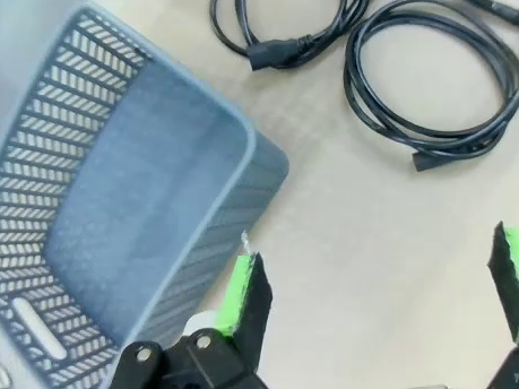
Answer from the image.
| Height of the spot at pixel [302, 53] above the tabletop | 19 mm. |
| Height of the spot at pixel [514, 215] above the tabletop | 0 mm. |
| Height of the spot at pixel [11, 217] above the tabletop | 73 mm. |
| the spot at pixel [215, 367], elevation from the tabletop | 280 mm. |
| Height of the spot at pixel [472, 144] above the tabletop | 28 mm. |
